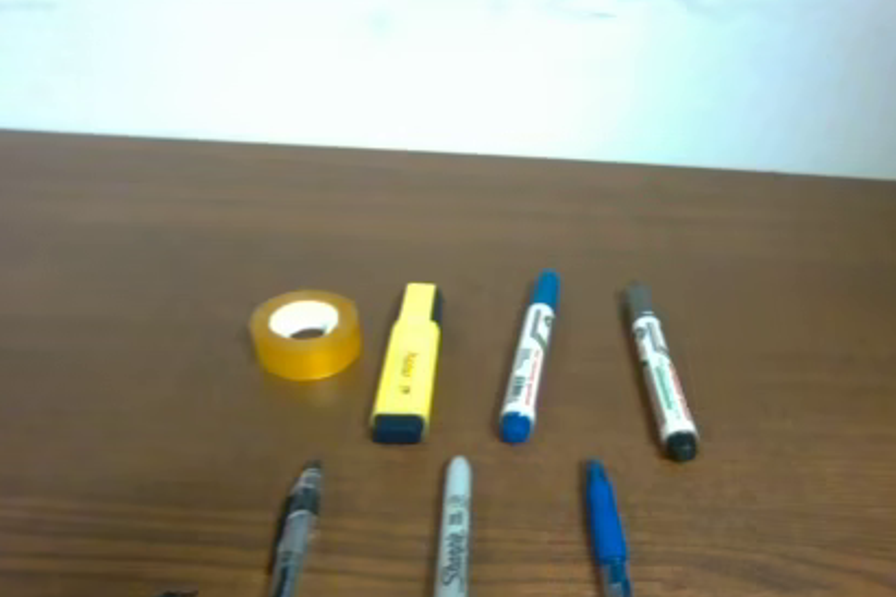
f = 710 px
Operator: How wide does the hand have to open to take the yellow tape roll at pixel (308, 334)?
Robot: About 5.1cm
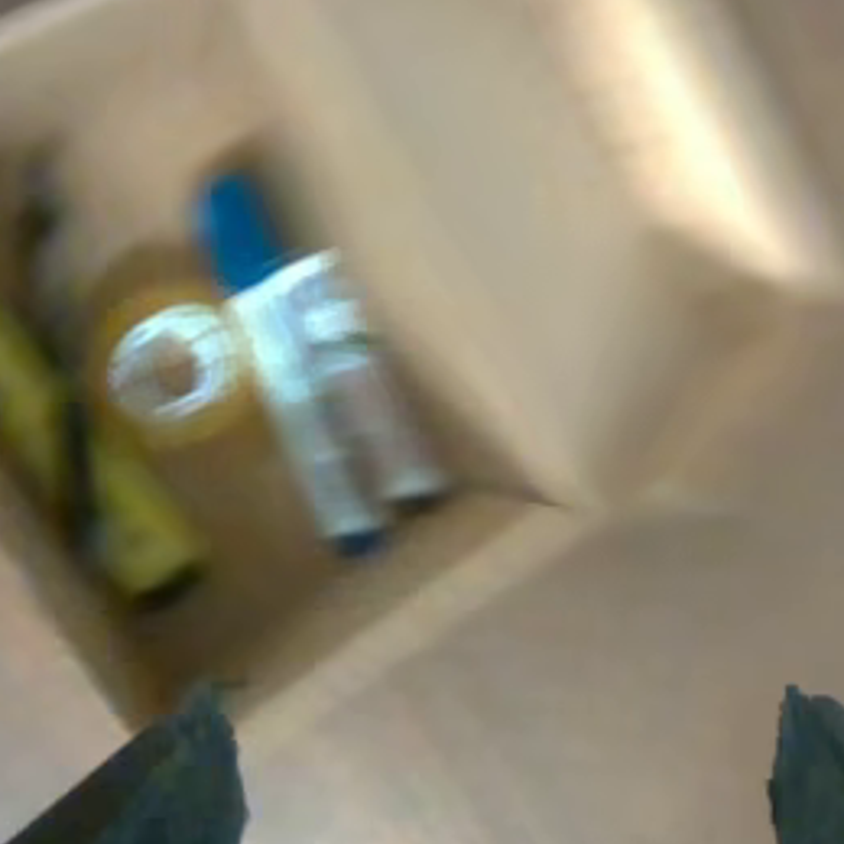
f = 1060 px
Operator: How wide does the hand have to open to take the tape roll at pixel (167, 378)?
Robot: About 5.1cm
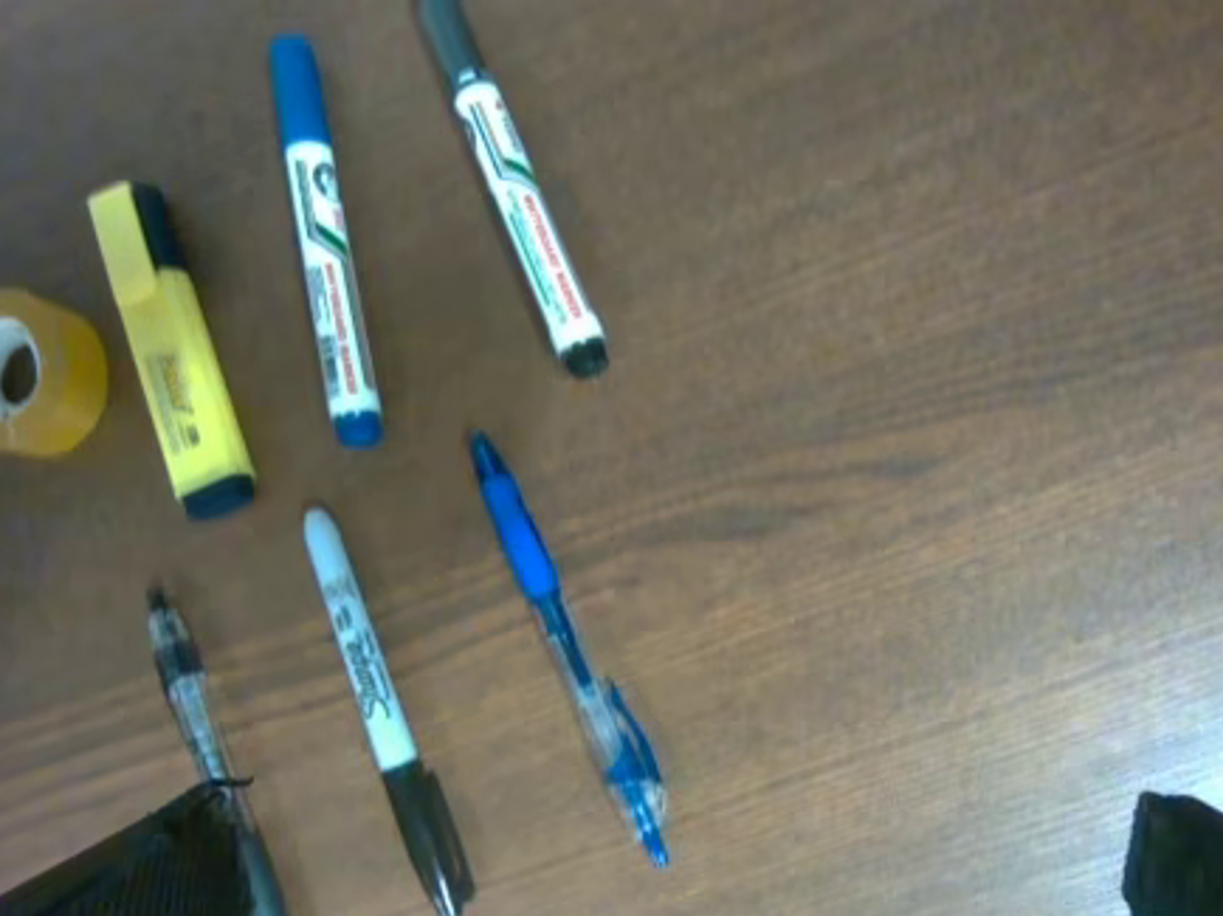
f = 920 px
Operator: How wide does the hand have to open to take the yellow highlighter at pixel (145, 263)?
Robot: About 2.4cm
